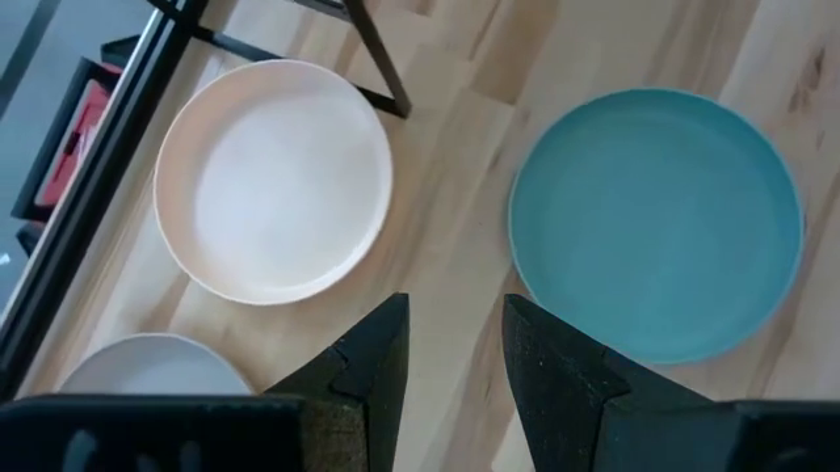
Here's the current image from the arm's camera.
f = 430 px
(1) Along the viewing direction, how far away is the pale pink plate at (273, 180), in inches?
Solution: It's roughly 13.2 inches from the lens.
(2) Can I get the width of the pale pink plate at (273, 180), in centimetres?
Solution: Approximately 18.7 centimetres.
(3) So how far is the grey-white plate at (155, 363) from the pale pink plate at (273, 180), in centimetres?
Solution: I get 17.0 centimetres.
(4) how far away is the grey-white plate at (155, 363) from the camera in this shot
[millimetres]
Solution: Looks like 329 millimetres.
